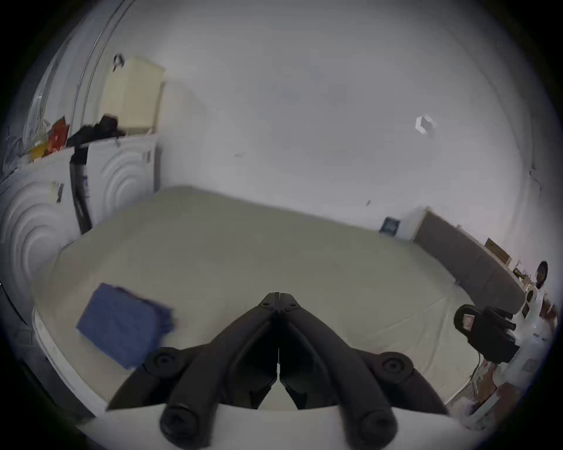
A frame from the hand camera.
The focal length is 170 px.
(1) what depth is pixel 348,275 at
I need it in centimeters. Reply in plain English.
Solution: It's about 60.5 centimeters away.
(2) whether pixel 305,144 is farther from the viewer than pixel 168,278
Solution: Yes
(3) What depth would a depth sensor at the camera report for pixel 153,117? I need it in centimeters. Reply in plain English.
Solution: It's roughly 80.1 centimeters from the lens.
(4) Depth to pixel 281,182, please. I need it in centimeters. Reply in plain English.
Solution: It's about 105.8 centimeters away.
